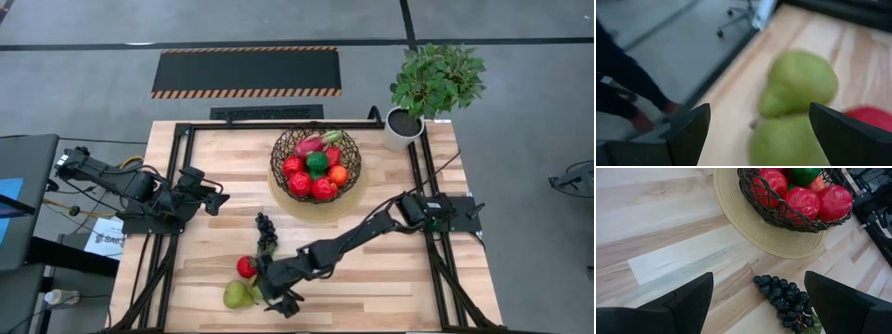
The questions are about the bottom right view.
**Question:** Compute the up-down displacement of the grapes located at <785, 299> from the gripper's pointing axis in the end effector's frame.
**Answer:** 121 millimeters down

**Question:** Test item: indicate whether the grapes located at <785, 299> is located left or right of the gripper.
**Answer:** Right

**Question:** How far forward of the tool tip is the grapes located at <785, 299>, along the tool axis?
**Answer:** 134 millimeters

